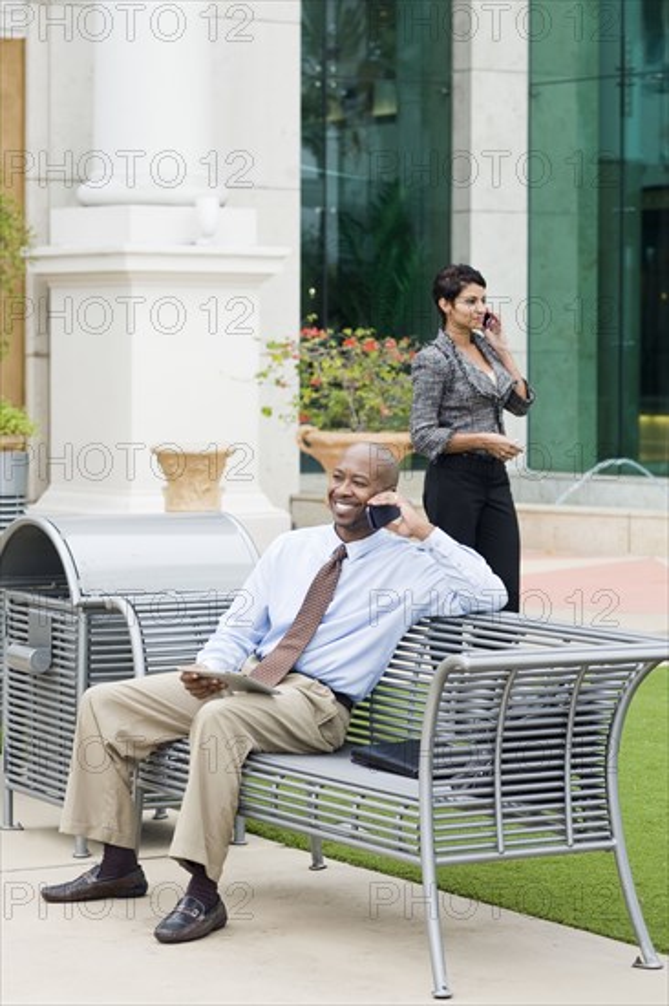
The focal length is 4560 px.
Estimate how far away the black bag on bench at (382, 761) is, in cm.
1278.9
